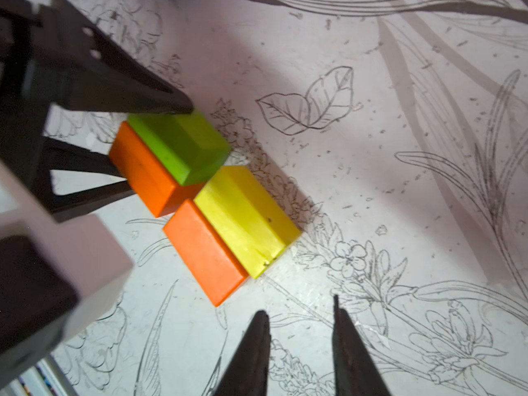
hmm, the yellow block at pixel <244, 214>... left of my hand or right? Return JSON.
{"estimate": "left"}
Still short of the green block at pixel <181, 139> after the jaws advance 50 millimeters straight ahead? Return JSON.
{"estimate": true}
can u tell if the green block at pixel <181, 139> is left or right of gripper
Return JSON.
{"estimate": "left"}
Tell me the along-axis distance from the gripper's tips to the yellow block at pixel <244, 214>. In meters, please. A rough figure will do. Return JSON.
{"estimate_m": 0.07}
